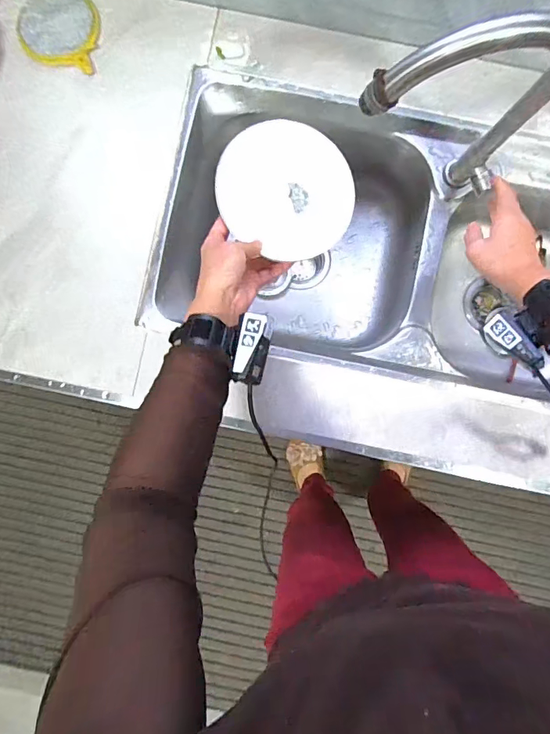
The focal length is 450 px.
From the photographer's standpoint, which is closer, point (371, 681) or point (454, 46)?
point (371, 681)

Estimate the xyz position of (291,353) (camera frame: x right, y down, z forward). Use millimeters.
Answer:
(24, -21, 656)

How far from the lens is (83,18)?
65.7cm

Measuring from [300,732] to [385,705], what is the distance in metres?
0.042

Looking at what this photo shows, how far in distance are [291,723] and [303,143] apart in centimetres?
57.5

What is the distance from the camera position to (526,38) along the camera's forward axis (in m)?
0.358

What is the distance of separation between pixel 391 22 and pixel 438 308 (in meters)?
0.447

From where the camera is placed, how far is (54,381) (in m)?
0.650

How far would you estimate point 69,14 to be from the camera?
25.76 inches

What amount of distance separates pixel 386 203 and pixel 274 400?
1.475 feet

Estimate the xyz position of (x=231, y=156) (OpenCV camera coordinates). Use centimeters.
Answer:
(-5.3, -26.0, 54.9)

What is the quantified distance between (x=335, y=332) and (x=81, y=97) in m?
0.547

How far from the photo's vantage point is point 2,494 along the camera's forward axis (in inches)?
62.41

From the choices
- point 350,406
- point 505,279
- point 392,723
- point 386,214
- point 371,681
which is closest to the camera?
point 392,723

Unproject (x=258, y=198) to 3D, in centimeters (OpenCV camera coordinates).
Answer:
(-2.1, -21.7, 57.1)

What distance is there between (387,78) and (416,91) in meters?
0.362

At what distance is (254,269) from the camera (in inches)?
22.24

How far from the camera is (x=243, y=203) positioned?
1.849 ft

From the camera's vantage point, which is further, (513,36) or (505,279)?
(505,279)

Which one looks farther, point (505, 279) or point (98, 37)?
point (98, 37)

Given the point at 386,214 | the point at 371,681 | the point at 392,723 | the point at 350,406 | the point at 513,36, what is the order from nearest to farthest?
the point at 392,723
the point at 371,681
the point at 513,36
the point at 350,406
the point at 386,214

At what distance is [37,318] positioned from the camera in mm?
672

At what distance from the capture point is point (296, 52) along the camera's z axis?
0.703 metres
